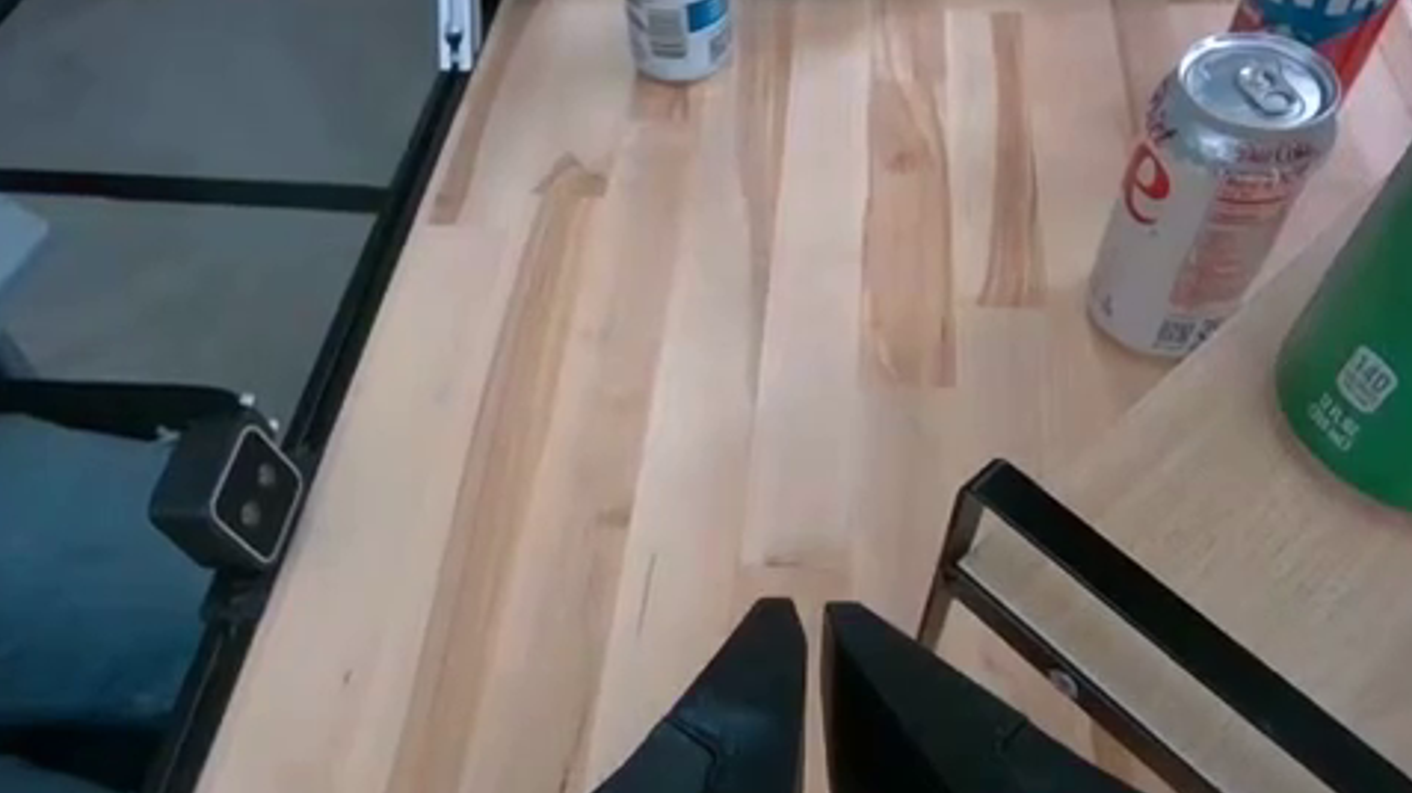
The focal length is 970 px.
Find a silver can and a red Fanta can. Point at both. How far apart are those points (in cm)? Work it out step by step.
Silver can: at (1238, 119), depth ~ 32.9 cm
Red Fanta can: at (1318, 19), depth ~ 43.1 cm
Offset in the image plane ~ 12.4 cm
Depth offset = 43.1 - 32.9 = 10.2 cm
Distance = sqrt(offset in the image plane**2 + depth offset**2) = sqrt(12.4**2 + 10.2**2) = 16.1 cm
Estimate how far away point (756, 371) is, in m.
0.433
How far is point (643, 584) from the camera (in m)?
0.380
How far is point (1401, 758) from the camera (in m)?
0.189
